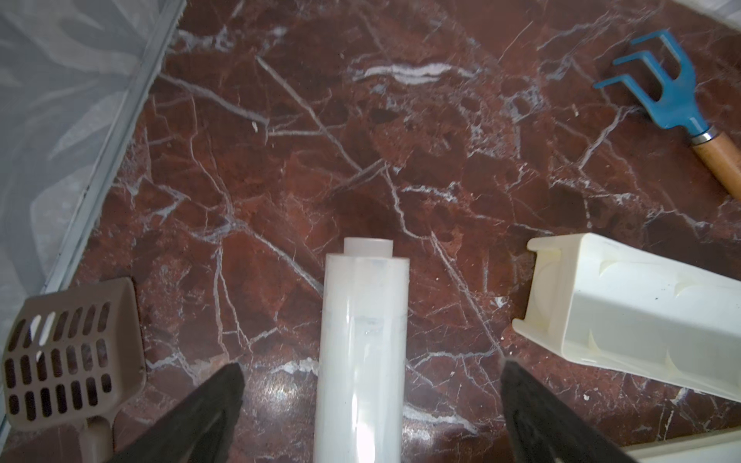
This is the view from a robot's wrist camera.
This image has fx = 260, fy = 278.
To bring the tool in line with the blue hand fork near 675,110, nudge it right.
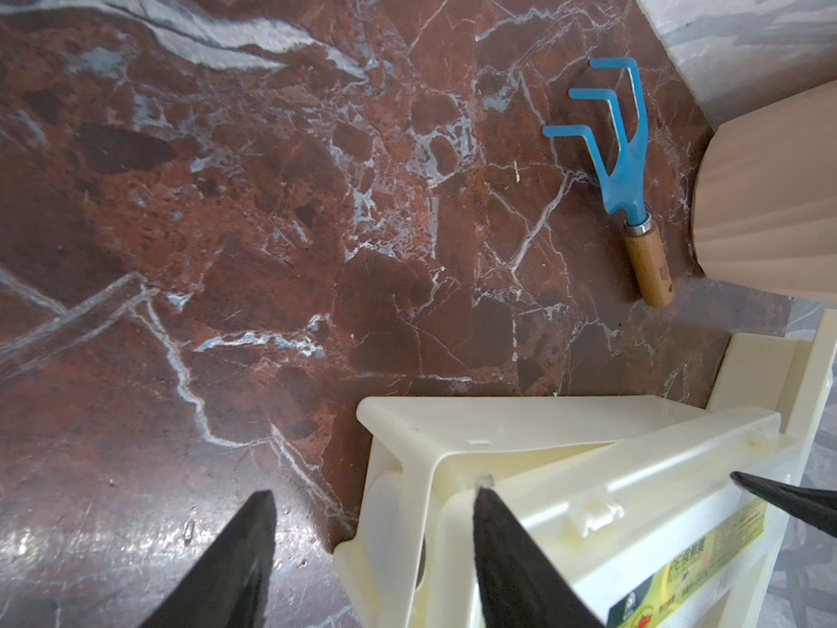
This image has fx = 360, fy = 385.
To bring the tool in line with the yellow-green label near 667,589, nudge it right.
